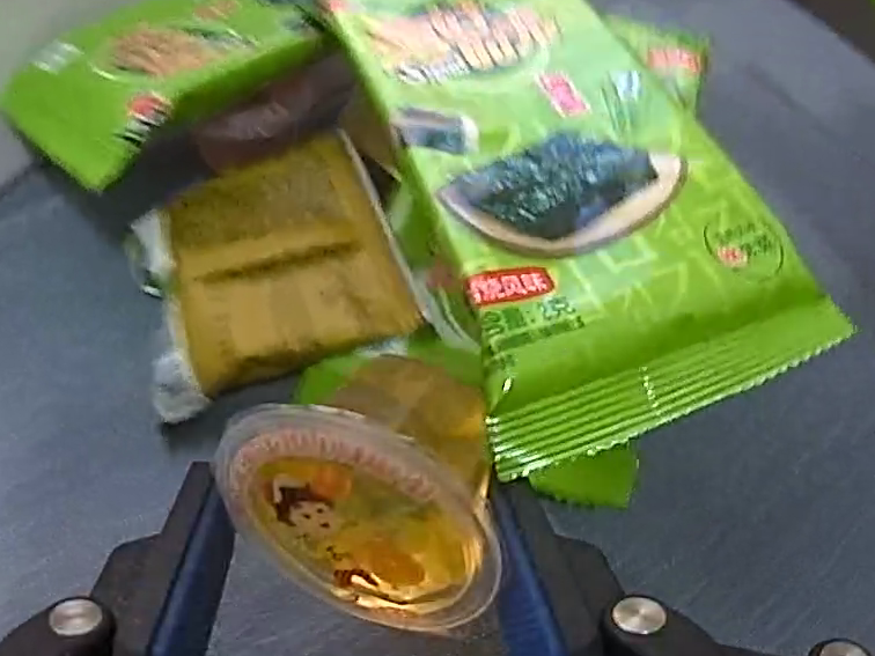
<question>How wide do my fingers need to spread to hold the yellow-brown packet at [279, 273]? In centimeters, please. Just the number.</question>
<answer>6.2</answer>
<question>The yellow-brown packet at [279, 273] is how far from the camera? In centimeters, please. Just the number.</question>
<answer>18.2</answer>
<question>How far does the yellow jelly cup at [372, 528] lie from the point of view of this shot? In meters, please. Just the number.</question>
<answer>0.103</answer>
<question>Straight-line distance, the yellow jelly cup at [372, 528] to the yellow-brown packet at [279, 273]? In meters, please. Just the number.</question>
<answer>0.091</answer>
